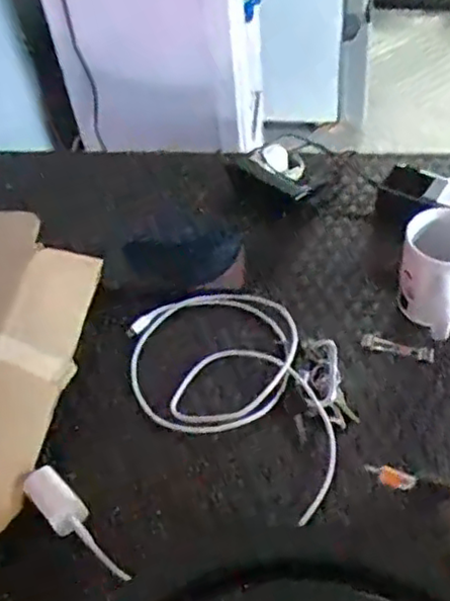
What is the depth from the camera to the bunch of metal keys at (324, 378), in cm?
66.3
